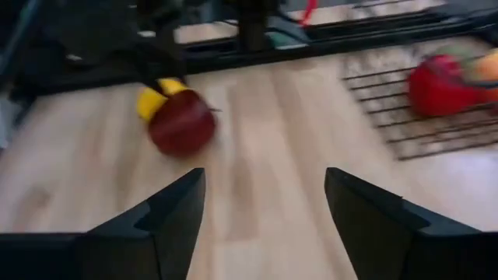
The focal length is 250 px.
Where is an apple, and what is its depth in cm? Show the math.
Position in the image: (182, 124)
Edge pixels: (158, 147), (206, 103)
Size in pixels = √((206 - 158)² + (147 - 103)²) = 65 px
Physical size ≈ 7.0 cm
Depth = focal length · physical size / size in pixels = 250 · 7.0 / 65 = 26.9 cm
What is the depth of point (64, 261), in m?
0.036
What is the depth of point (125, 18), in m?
0.169
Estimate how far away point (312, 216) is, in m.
0.236
